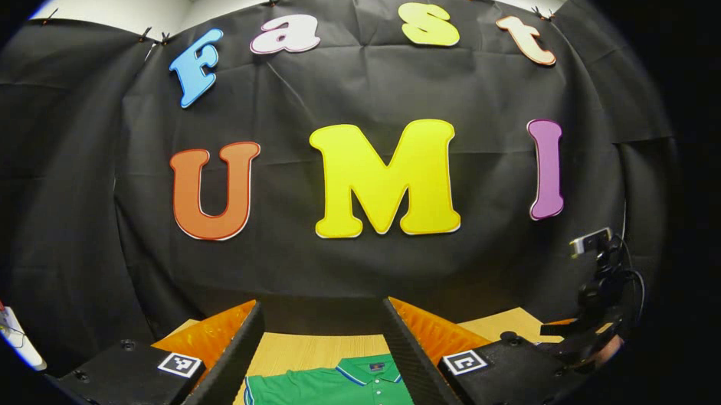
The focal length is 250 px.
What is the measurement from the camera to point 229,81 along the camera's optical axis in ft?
1.923

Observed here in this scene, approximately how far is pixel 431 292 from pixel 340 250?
10.94 inches

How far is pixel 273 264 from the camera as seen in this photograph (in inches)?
22.32

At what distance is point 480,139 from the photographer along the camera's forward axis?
0.571 m

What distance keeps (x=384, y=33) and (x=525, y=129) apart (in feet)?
1.670

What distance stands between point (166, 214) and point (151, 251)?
154mm

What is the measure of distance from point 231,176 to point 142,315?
0.677 metres

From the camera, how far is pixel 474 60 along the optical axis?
56.3 centimetres

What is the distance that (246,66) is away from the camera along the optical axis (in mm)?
586

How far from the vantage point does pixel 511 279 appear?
0.595 metres

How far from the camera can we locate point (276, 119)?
0.588m

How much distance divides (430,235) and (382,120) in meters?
0.338

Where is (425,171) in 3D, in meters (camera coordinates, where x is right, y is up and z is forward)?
(0.157, 0.082, 0.566)

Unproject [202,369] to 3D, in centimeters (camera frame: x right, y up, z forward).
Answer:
(-5.4, -7.1, 5.5)

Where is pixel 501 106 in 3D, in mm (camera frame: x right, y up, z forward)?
(408, 299, 558)

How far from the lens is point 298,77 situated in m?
0.583

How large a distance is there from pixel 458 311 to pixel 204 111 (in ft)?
3.326

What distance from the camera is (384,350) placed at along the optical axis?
526 mm
